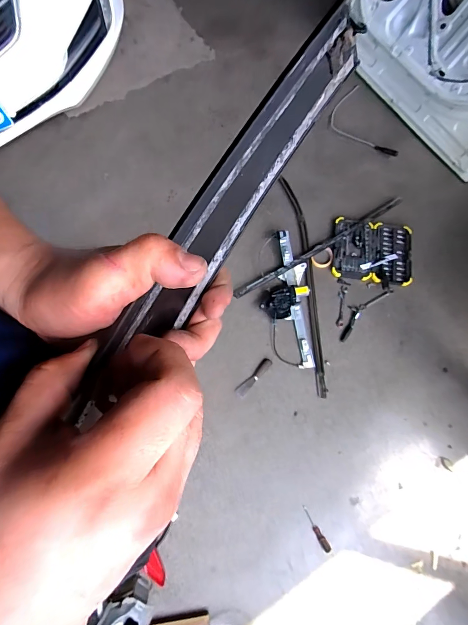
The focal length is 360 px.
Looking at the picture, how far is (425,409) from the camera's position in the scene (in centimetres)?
126.7

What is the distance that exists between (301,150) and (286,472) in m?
1.251

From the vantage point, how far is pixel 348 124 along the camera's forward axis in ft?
5.159

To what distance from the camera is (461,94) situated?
139.1 centimetres

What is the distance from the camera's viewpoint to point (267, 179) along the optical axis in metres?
0.239

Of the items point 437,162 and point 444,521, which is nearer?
point 444,521

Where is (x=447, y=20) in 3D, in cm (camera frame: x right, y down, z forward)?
(80.2, -109.8, 134.7)

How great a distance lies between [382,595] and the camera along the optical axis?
111.1 centimetres

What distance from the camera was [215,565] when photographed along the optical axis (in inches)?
44.40

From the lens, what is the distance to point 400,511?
115.8cm

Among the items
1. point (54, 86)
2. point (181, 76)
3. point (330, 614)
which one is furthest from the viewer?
point (181, 76)

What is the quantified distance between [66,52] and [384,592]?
2107 mm

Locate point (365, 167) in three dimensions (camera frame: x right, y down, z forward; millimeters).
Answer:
(571, -626, 1548)

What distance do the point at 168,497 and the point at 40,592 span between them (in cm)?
5.9

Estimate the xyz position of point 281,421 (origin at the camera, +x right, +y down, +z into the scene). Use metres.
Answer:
(0.169, 0.383, 1.259)

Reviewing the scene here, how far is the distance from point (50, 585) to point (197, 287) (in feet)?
0.546

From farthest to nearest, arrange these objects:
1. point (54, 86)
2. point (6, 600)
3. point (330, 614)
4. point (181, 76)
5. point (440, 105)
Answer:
1. point (181, 76)
2. point (440, 105)
3. point (54, 86)
4. point (330, 614)
5. point (6, 600)

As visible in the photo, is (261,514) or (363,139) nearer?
(261,514)

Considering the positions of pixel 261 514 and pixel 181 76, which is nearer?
pixel 261 514

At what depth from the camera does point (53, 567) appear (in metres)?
0.138

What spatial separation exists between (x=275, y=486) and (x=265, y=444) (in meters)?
0.137

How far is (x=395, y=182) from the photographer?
1.535 metres

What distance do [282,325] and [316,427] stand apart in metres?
0.379
